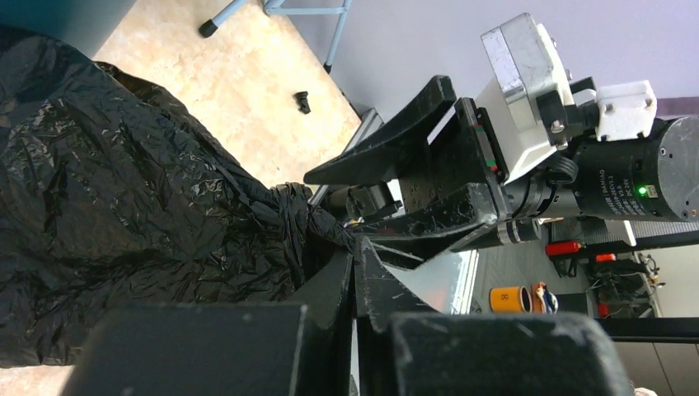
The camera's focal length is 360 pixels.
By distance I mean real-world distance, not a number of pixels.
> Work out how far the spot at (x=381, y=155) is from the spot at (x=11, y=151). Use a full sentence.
The distance separating the spot at (x=381, y=155) and the spot at (x=11, y=151) is roughly 0.216m.
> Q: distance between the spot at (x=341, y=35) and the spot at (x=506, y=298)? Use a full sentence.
The distance separating the spot at (x=341, y=35) and the spot at (x=506, y=298) is roughly 2.971m.
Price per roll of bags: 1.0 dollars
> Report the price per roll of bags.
1.0 dollars
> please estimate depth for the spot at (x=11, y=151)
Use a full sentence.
Measured from the camera, the spot at (x=11, y=151) is 0.197m away.
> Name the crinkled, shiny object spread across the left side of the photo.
A black plastic bag
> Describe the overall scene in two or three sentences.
A robot arm with a dark two-fingered gripper reaches in from the right, next to the gathered end of a black plastic bag. The bag lies across the left side, above a light beige floor. Another dark gripper fills the bottom edge, and various items are visible in the background at the lower right.
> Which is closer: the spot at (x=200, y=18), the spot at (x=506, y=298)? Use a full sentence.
From the camera's viewpoint, the closer of the spot at (x=200, y=18) and the spot at (x=506, y=298) is the spot at (x=200, y=18).
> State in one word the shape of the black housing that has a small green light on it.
Cylindrical
